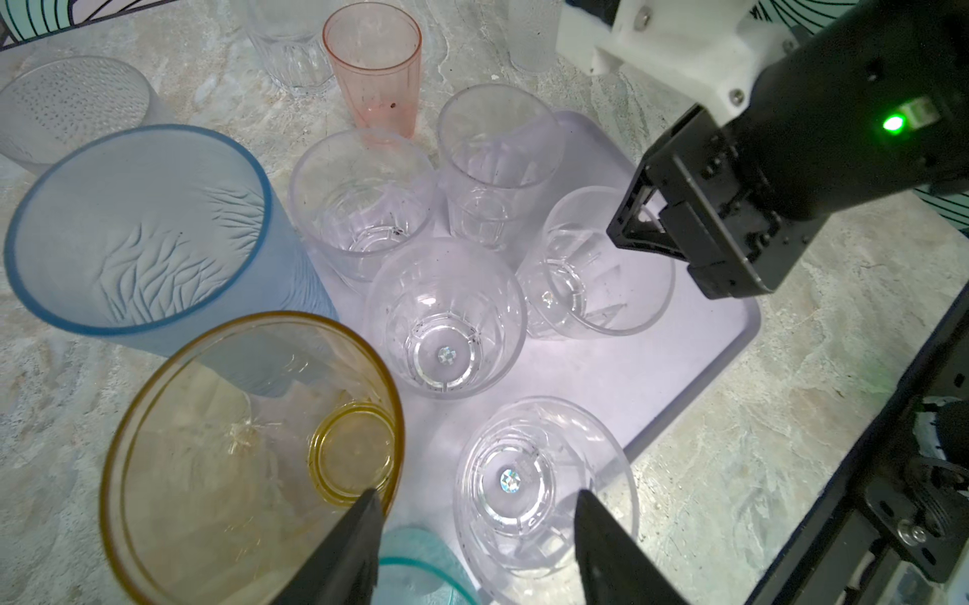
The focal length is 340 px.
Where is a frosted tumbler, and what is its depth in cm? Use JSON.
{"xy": [371, 34], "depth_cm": 28.3}
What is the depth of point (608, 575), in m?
0.07
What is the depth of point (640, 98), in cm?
38.5
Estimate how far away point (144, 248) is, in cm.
15.3
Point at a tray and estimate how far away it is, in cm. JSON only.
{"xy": [634, 379], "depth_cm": 26.9}
